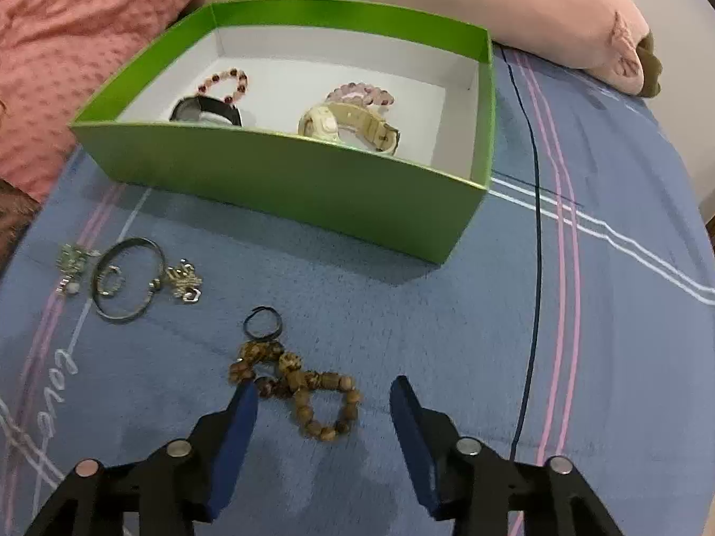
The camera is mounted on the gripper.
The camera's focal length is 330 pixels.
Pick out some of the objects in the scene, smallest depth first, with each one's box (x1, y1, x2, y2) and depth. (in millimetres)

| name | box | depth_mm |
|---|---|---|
| brown wooden bead bracelet | [229, 340, 361, 442] | 153 |
| beige wristwatch | [298, 102, 400, 155] | 171 |
| black ring | [91, 237, 166, 323] | 196 |
| black wristband | [170, 96, 242, 126] | 216 |
| pink bead bracelet | [326, 82, 395, 107] | 237 |
| red bead bracelet | [198, 68, 248, 105] | 250 |

